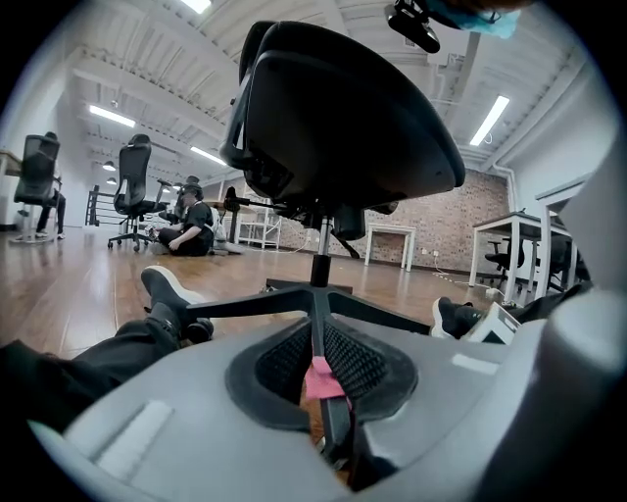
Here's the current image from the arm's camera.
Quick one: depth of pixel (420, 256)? 2.6 metres
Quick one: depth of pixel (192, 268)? 0.9 metres
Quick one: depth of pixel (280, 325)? 0.1 metres
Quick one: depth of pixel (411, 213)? 2.7 metres
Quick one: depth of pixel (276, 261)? 1.8 metres
